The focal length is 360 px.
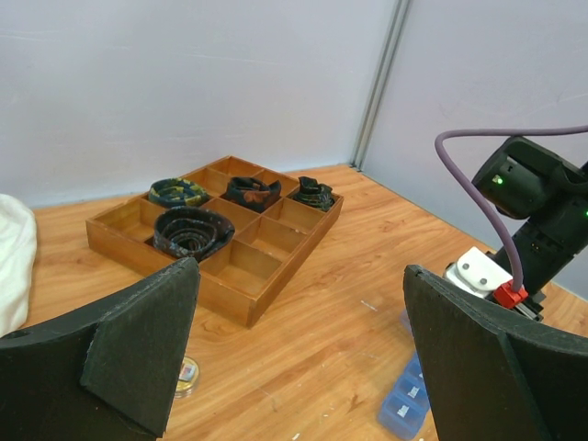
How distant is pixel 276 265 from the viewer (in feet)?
1.60

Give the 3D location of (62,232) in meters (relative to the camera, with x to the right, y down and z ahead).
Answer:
(-0.342, 0.013, 0.513)

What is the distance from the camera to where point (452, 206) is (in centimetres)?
87.9

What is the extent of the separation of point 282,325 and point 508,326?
383 millimetres

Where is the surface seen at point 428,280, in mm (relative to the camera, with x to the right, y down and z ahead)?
(44, 19, 122)

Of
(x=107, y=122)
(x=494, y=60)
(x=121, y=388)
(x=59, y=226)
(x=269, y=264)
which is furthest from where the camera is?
(x=494, y=60)

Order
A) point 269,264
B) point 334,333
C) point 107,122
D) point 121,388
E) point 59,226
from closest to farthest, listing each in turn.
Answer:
point 121,388 → point 334,333 → point 269,264 → point 59,226 → point 107,122

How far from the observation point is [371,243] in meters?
0.66

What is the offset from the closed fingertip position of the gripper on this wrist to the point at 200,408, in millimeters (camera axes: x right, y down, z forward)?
(-93, 156, 187)

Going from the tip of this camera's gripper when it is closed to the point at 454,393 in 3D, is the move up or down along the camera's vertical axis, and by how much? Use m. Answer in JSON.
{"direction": "down", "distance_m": 0.029}

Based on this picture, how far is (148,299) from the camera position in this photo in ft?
0.33

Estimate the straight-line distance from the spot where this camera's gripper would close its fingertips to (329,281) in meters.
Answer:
0.40

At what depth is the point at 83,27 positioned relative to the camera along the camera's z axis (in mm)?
500

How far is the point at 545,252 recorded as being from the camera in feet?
1.17

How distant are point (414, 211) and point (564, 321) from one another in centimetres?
35.0

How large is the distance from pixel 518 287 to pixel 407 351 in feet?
0.60

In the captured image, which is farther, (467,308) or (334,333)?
(334,333)

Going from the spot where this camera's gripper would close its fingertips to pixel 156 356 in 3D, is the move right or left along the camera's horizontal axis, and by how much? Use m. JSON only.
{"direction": "left", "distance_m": 0.043}

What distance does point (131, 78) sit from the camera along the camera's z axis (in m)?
0.57

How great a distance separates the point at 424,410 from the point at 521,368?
0.34m

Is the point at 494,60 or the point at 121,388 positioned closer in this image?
the point at 121,388

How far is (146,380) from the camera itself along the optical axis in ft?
0.33

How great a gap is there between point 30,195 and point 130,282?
0.870 feet

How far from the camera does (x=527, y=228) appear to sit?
0.37 m

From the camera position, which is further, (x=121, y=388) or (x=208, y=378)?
(x=208, y=378)

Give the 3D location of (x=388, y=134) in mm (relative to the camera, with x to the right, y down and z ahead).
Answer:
(241, -243, 975)

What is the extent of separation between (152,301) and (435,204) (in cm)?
89.7
